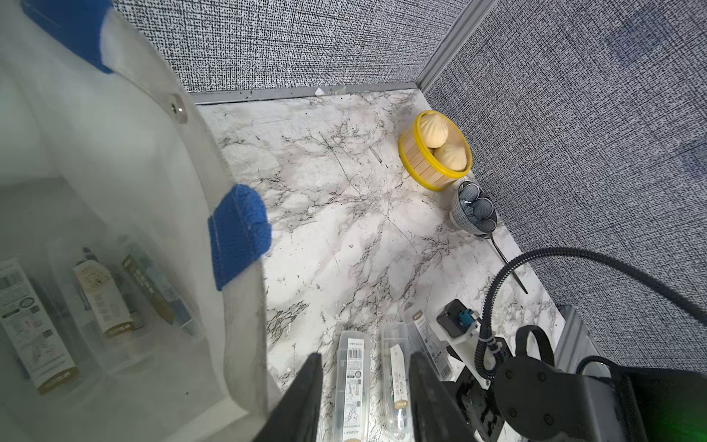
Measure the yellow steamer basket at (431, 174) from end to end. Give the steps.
True size ≈ 14.3 cm
Edges: (414, 121), (453, 181)
Apparent size = sqrt((453 - 414)^2 + (181 - 121)^2) = 72 px
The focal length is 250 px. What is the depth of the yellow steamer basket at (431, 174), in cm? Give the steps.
Depth = focal length * true size / apparent size = 250 * 14.3 / 72 = 49.7 cm
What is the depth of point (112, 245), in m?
0.251
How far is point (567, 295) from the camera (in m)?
0.662
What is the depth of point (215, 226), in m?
0.130
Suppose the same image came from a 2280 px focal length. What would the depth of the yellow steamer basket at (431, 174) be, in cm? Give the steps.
Depth = focal length * true size / apparent size = 2280 * 14.3 / 72 = 452.8 cm
